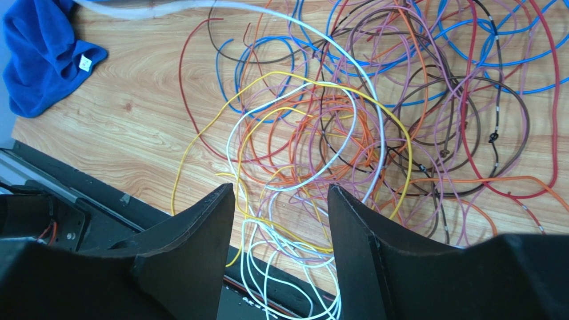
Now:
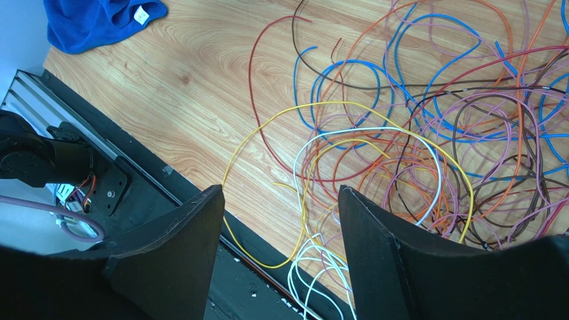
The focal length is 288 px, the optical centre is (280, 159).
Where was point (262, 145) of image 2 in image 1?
[200, 144]
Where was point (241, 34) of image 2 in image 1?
[169, 52]
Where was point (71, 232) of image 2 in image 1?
hidden
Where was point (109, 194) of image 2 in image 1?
[69, 236]
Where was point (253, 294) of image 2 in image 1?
hidden
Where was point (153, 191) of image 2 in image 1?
[110, 221]
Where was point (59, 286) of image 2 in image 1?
on the gripper
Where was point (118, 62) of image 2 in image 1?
[71, 111]
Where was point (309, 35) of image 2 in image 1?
[225, 32]
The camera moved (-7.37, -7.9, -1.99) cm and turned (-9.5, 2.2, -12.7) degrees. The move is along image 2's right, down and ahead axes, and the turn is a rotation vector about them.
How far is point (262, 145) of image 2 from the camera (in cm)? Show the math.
Same point in image 1: (200, 144)
Lens distortion: small
Without the rotation = (200, 144) rotated by (9.5, -2.2, 12.7) degrees = (196, 76)
Disparity in y = 76 − 145 = -69 px
Pixels from centre = 76 − 159 = -83 px
Depth = (focal length × move down − pixels from centre × move ahead) / disparity = (288 × (-7.9) − (-83) × (-1.99)) / (-69) = (-2275.2 − 165.17) / (-69) = -2440.37 / (-69) = 35.4 cm
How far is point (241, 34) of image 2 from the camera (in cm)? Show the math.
Same point in image 1: (169, 52)
Lens distortion: small
Without the rotation = (169, 52) rotated by (9.5, -2.2, 12.7) degrees = (180, -35)
Disparity in y = -35 − 34 = -69 px
Pixels from centre = -35 − 159 = -194 px
Depth = (focal length × move down − pixels from centre × move ahead) / disparity = (288 × (-7.9) − (-194) × (-1.99)) / (-69) = (-2275.2 − 386.06) / (-69) = -2661.26 / (-69) = 38.6 cm
